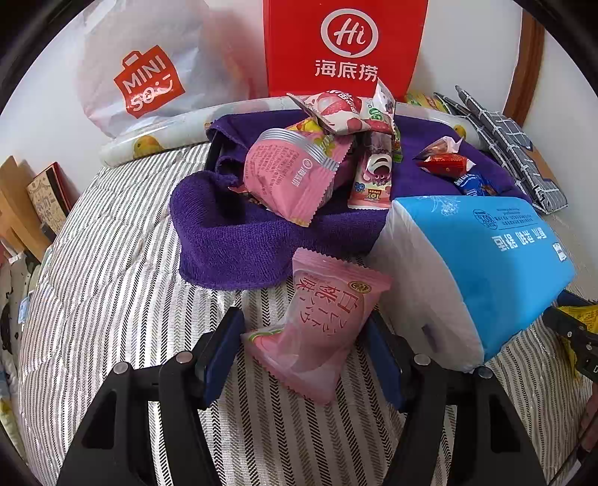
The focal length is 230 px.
For this image, determine the depth of the striped bed at pixel (112,284).
About 12.8 cm from the camera.
Looking at this photo, is the spot at (354,220) or the spot at (166,100) farther from where the picture was taken?
The spot at (166,100) sits farther back.
Kindly provide the distance between the striped bed at pixel (112,284) and the spot at (166,100).
About 24.2 cm, straight-line.
For the log: distance between the spot at (433,187) and the spot at (342,406)?
Just about 21.6 cm.
